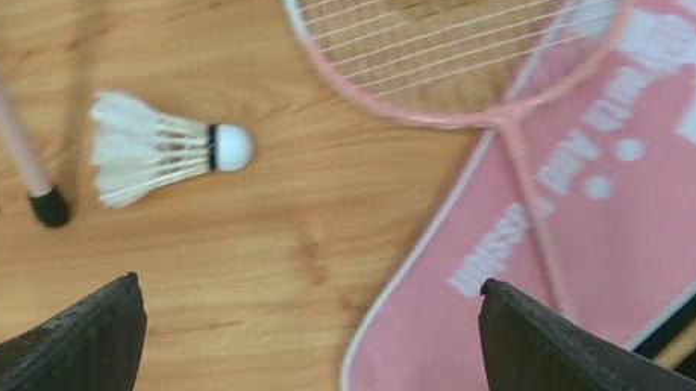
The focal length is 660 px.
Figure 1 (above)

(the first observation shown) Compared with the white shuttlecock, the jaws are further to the right in the image.
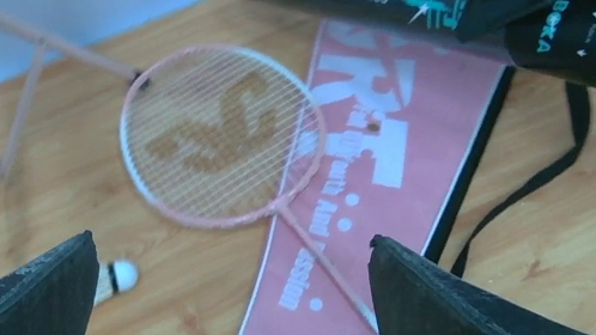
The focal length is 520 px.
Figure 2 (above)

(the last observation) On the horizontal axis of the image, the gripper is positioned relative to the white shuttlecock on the right.
